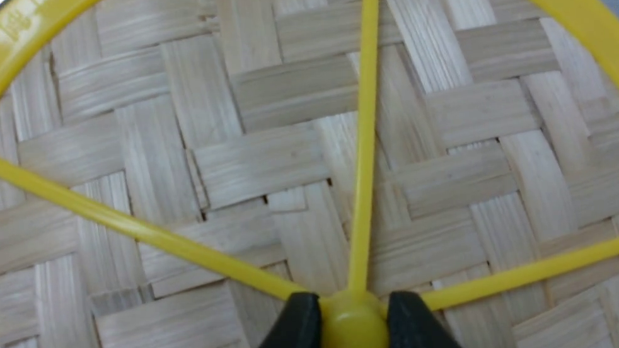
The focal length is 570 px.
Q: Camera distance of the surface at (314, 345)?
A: 0.096 meters
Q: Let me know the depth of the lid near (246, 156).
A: 0.132 meters
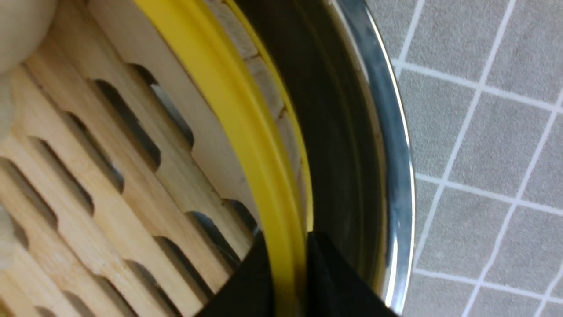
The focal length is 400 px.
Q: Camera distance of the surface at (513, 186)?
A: 0.203 meters
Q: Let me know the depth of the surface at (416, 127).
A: 0.191 meters
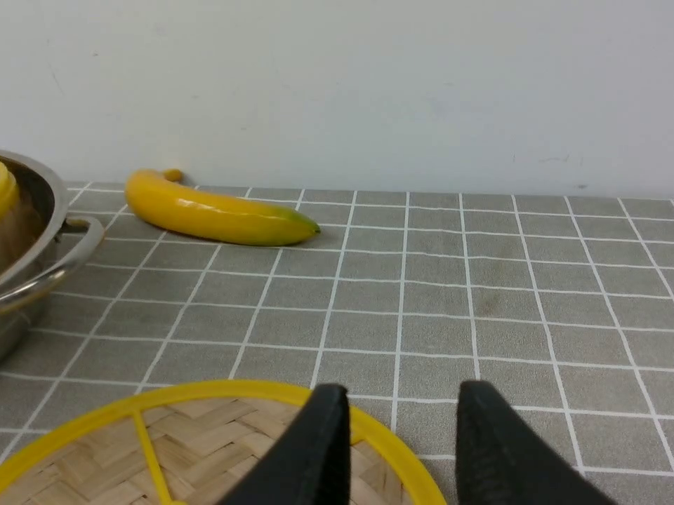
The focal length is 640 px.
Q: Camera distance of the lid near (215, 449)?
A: 0.301 meters
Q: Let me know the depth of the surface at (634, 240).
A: 0.482 meters
